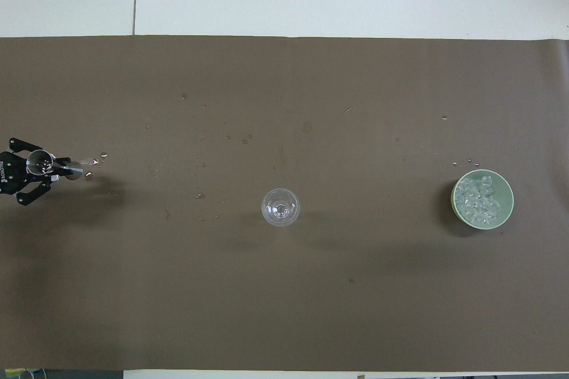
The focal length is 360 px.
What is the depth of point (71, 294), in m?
0.824
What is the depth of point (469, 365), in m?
0.814
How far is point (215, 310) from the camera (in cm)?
82.4
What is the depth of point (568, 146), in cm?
85.6
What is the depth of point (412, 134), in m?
0.876
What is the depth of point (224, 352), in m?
0.815
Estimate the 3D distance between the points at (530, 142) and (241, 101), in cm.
70.8
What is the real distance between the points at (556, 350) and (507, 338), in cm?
11.2
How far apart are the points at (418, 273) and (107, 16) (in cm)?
99.1
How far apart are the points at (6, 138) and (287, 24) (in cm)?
74.4
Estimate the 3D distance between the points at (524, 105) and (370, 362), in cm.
71.6
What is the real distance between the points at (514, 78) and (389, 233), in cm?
49.5
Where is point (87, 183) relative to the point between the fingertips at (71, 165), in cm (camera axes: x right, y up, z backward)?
-3.2, -3.4, -11.8
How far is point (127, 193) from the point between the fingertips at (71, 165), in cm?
14.5
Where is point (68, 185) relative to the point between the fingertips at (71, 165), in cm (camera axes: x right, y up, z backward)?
-7.9, -3.9, -11.9
